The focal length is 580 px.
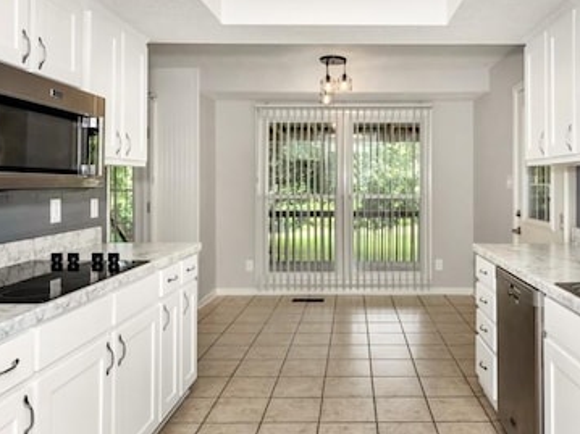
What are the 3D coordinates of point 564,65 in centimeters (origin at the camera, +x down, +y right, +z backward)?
(-77, 140, -280)

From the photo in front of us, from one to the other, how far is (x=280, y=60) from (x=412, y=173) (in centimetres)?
196

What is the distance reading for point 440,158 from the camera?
249 inches

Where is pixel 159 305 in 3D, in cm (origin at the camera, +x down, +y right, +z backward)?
(42, -62, -293)

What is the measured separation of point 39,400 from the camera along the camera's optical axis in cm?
187

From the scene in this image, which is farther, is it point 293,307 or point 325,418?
point 293,307

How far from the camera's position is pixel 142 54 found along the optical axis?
3.71 metres

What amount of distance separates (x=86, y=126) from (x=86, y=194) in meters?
0.99

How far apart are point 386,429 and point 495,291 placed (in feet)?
2.97

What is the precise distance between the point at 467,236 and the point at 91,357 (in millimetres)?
4974

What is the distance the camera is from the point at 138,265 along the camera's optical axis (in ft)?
8.85

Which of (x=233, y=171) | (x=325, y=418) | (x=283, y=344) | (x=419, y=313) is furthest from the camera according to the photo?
(x=233, y=171)

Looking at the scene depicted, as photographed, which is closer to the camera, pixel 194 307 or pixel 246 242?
pixel 194 307

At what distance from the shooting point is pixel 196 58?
546 cm

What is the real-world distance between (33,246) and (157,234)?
2.78 meters

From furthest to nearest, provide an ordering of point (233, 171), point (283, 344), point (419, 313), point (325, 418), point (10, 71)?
point (233, 171) → point (419, 313) → point (283, 344) → point (325, 418) → point (10, 71)

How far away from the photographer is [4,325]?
5.43 ft

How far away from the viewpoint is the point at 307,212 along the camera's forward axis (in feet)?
21.3

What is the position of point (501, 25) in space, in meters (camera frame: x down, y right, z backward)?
(-1.12, 1.23, -3.23)

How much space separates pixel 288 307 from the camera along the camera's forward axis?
5.97 metres

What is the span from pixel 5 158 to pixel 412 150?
485 centimetres

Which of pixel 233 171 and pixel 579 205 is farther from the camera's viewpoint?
pixel 233 171

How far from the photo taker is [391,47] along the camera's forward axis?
15.8 ft
